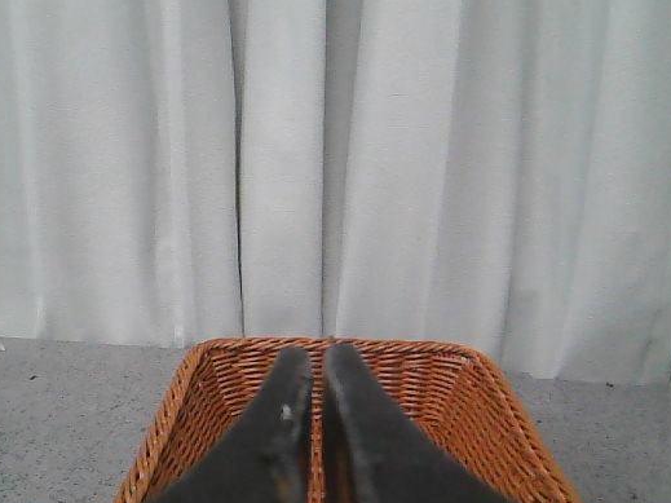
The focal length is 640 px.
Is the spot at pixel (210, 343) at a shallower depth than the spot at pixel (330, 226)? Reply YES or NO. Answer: YES
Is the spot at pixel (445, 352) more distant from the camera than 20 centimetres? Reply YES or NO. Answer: YES
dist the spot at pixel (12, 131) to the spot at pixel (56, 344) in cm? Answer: 22.2 centimetres
